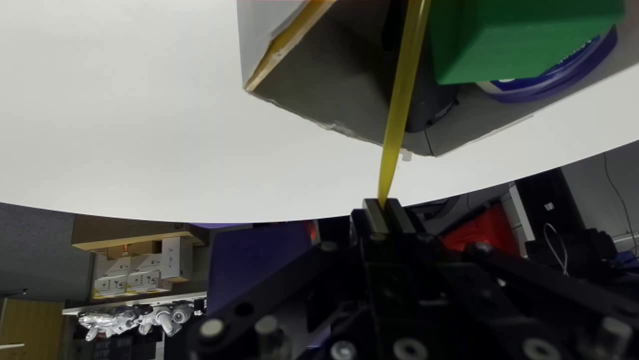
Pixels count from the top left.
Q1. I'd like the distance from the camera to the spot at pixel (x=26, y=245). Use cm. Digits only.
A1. 268.7

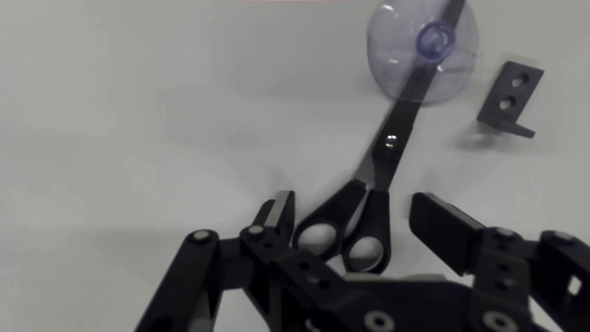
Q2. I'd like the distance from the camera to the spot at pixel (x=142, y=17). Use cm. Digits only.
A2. 13.0

